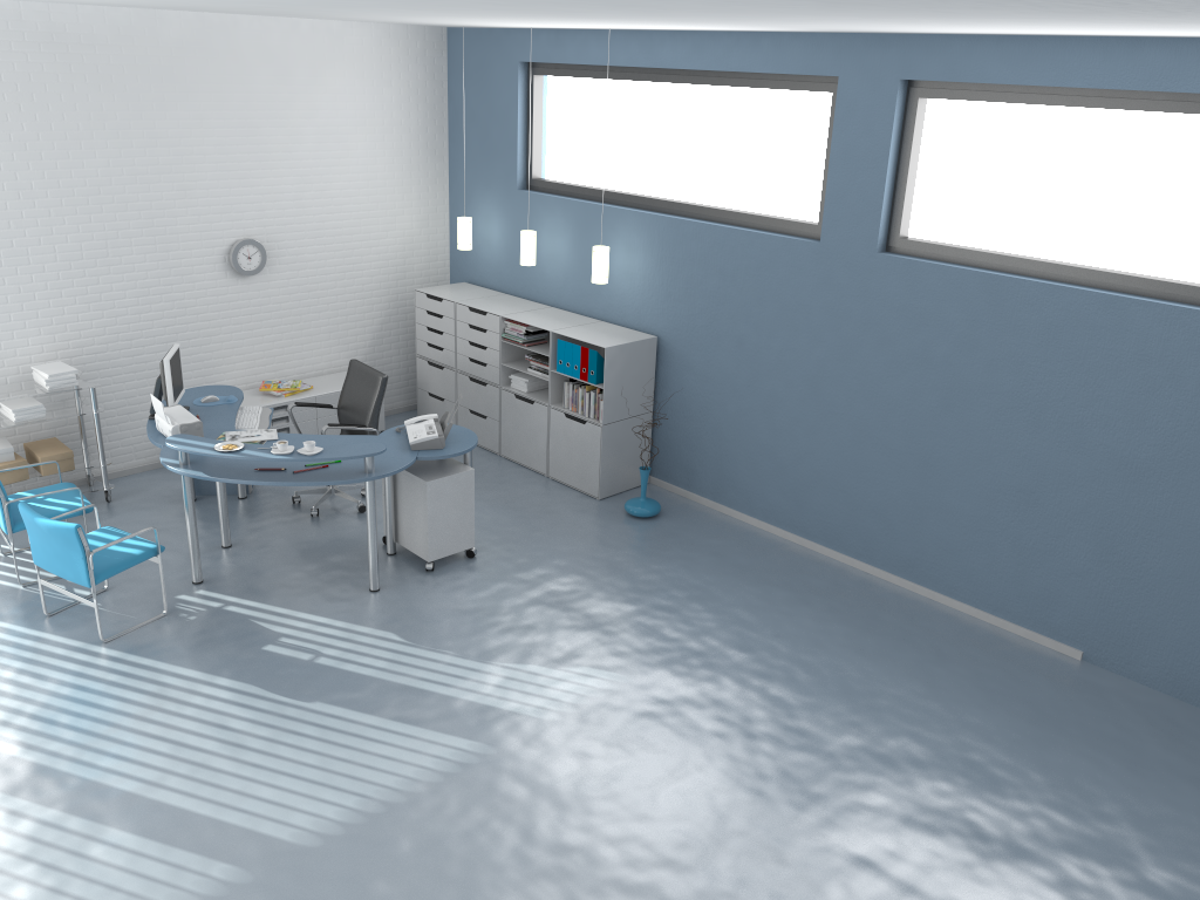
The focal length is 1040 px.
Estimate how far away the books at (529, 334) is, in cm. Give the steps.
Edges: (503, 332), (547, 337)
Actual size ≈ 34.3 cm
Apparent size = √((547 - 503)² + (337 - 332)²) = 44 px
Depth = focal length × actual size / apparent size = 1040 × 34.3 / 44 = 810.7 cm
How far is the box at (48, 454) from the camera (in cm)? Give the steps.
Edges: (25, 456), (73, 456)
Actual size ≈ 32.7 cm
Apparent size = 73 - 25 = 48 px
Depth = focal length × actual size / apparent size = 1040 × 32.7 / 48 = 708.5 cm
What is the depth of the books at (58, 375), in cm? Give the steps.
Edges: (44, 378), (78, 371)
Actual size ≈ 23.0 cm
Apparent size = √((78 - 44)² + (378 - 371)²) = 35 px
Depth = focal length × actual size / apparent size = 1040 × 23.0 / 35 = 683.4 cm
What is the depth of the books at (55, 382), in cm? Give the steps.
Edges: (33, 378), (77, 383)
Actual size ≈ 29.4 cm
Apparent size = √((77 - 33)² + (383 - 378)²) = 44 px
Depth = focal length × actual size / apparent size = 1040 × 29.4 / 44 = 694.9 cm
